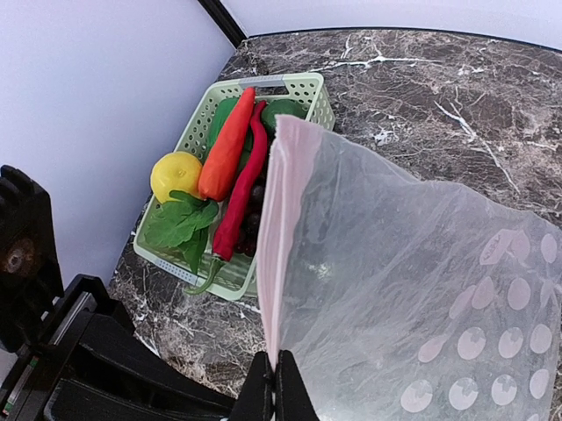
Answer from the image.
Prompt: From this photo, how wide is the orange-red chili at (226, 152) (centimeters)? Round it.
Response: Around 4 cm.

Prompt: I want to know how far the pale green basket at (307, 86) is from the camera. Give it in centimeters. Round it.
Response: Around 38 cm.

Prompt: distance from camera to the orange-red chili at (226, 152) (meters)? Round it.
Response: Around 0.37 m.

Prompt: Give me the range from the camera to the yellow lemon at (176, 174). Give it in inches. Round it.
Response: Around 14 in.

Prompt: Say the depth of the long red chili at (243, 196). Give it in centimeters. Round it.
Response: Around 34 cm.

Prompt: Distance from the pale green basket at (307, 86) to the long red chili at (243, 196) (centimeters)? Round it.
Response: Around 17 cm.

